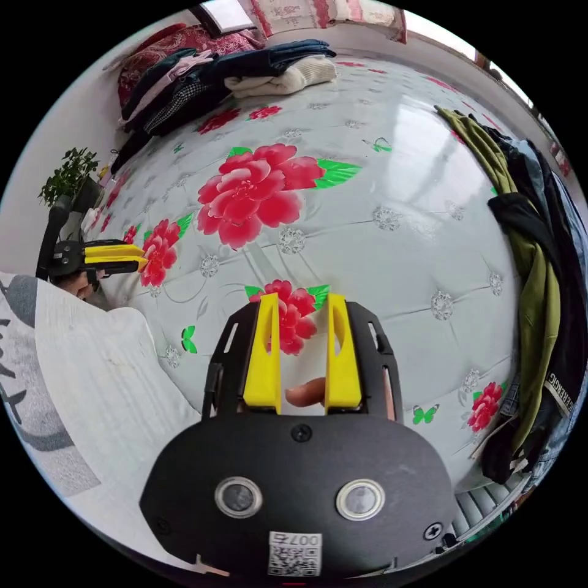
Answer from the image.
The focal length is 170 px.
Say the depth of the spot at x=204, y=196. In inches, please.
9.5 in

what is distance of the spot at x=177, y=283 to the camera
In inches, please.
8.9 in

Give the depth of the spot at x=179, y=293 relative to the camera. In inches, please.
8.8 in

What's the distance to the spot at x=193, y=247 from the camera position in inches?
9.0 in

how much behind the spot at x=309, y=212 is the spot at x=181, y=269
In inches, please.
1.2 in

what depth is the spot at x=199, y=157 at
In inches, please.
10.6 in

